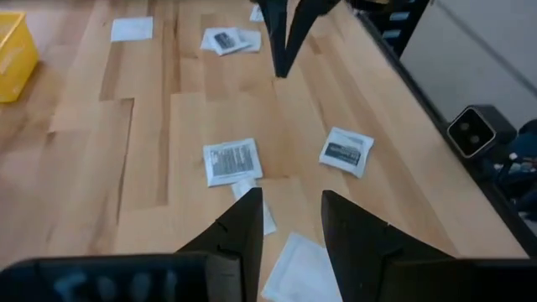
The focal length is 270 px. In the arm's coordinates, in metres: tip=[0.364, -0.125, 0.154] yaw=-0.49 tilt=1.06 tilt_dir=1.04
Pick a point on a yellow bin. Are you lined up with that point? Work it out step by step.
Yellow bin: pixel (19, 55)
Going straight down, the gripper lands at: (271, 291)
Offset right in the image ≈ -0.307 m
Offset up in the image ≈ 0.242 m
Image right, in the arm's axes = (cos(yaw), sin(yaw)) = (cos(-0.49), sin(-0.49)) = (0.882, -0.471)
Image up, in the arm's axes = (-sin(yaw), cos(yaw)) = (0.471, 0.882)
Move = offset right * image right + offset up * image up = -0.307 * (0.882, -0.471) + 0.242 * (0.471, 0.882) = (-0.157, 0.358) m
New position = tip + move = (0.364, -0.125) + (-0.157, 0.358) = (0.207, 0.233) m
Distance to move = sqrt((-0.157)^2 + 0.358^2) = 0.391 m
Lined up (within 0.02 m)? 0.391 >= 0.02, so no
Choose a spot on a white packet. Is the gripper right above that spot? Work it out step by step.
White packet: pixel (347, 145)
Going straight down, the gripper lands at: (271, 291)
Offset right in the image ≈ 0.084 m
Offset up in the image ≈ 0.149 m
Image right, in the arm's axes = (cos(yaw), sin(yaw)) = (cos(-0.49), sin(-0.49)) = (0.882, -0.471)
Image up, in the arm's axes = (-sin(yaw), cos(yaw)) = (0.471, 0.882)
Move = offset right * image right + offset up * image up = 0.084 * (0.882, -0.471) + 0.149 * (0.471, 0.882) = (0.144, 0.092) m
New position = tip + move = (0.364, -0.125) + (0.144, 0.092) = (0.508, -0.033) m
Distance to move = sqrt(0.144^2 + 0.092^2) = 0.171 m
Lined up (within 0.02 m)? 0.171 >= 0.02, so no
